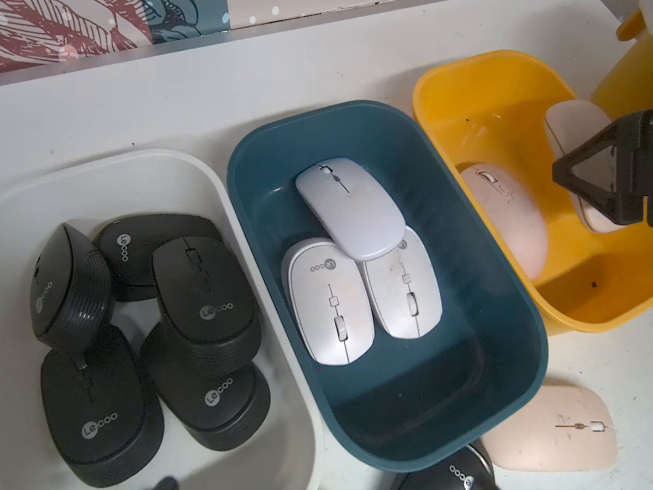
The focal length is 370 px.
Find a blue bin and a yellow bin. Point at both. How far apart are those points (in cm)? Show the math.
Blue bin: at (426, 392), depth ≈ 29.0 cm
Yellow bin: at (485, 98), depth ≈ 39.0 cm
Gap across the image ≈ 27.6 cm
Depth gap = 39.0 − 29.0 = 10.0 cm
Straight-line distance = √(gap across the image² + depth gap²) = √(27.6² + 10.0²) = 29.4 cm
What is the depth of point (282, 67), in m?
0.399
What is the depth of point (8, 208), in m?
0.240
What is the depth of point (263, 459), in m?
0.255
